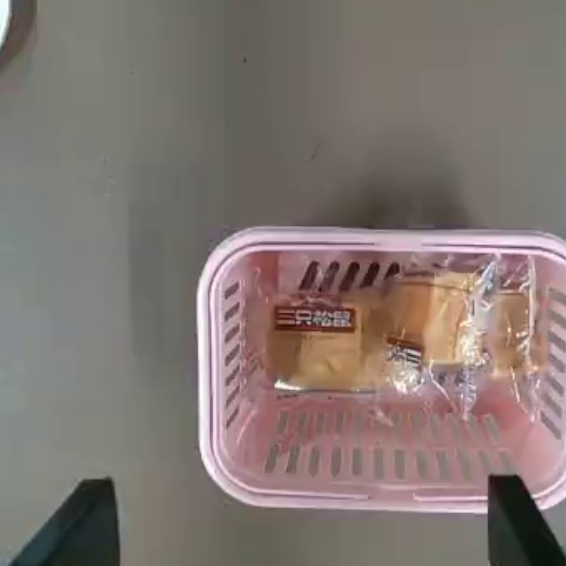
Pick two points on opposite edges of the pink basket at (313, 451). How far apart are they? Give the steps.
Actual span ≈ 20.2 cm
Edge pixels: (395, 509), (400, 231)
Apparent span = √((400 − 395)² + (509 − 231)²) = 278 px
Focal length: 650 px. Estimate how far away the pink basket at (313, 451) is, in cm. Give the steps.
Depth = focal length × actual span ÷ apparent span = 650 × 20.2 ÷ 278 = 47.2 cm
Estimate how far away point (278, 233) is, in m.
0.436
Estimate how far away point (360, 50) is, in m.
0.563
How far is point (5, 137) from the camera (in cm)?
58.6
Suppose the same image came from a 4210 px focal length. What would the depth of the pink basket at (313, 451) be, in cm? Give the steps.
Depth = focal length × actual span ÷ apparent span = 4210 × 20.2 ÷ 278 = 305.9 cm
